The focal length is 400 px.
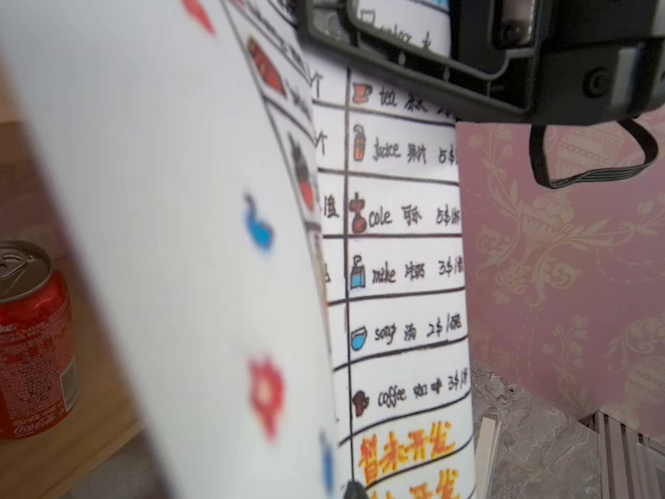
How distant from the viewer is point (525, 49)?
129mm

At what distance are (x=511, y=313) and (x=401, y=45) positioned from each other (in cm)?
76.2

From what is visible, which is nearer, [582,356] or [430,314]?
[430,314]

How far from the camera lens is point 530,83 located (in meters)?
0.132

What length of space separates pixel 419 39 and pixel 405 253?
0.217ft

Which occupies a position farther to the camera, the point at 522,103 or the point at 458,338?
the point at 458,338

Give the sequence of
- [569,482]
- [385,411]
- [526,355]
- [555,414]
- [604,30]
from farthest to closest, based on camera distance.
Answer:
[526,355]
[555,414]
[569,482]
[385,411]
[604,30]

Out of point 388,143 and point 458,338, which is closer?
point 388,143

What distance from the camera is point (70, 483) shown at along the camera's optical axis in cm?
24.4

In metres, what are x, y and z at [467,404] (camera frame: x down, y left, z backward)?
(0.063, -0.057, -0.170)

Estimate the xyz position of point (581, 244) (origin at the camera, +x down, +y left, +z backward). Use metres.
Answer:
(-0.005, -0.418, -0.695)

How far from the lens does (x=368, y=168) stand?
13.4 centimetres

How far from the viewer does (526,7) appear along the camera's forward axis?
0.126 meters

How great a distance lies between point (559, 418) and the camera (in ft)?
2.374

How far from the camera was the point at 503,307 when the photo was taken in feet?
2.586

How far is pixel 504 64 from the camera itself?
12.8 centimetres

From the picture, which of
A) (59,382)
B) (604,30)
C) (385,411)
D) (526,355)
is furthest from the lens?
(526,355)

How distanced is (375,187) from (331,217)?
0.78 inches

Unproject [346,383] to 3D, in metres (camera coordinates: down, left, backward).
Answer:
(0.045, -0.005, -0.139)

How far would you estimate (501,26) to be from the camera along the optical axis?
0.428 feet

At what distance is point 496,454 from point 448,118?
2.043 feet

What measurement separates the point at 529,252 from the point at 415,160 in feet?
2.211
